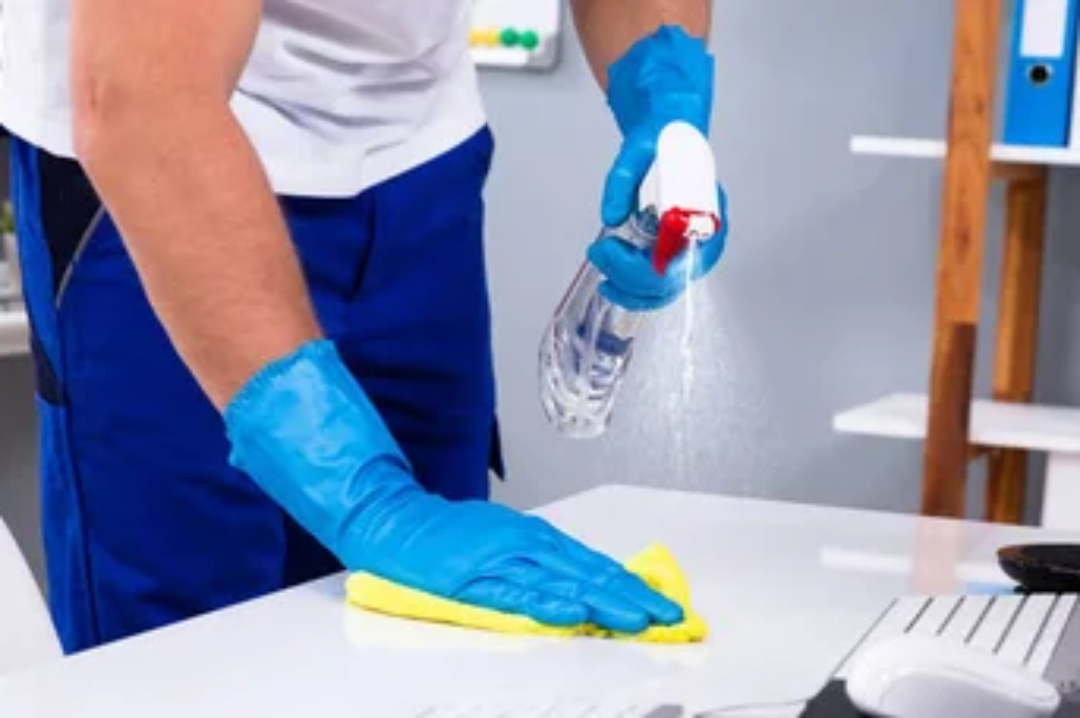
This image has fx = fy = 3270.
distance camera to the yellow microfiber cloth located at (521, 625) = 217 cm
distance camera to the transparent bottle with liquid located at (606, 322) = 272 cm
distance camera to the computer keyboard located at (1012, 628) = 205 cm
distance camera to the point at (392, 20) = 258 cm
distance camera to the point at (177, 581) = 245 cm
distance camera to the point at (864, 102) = 457 cm
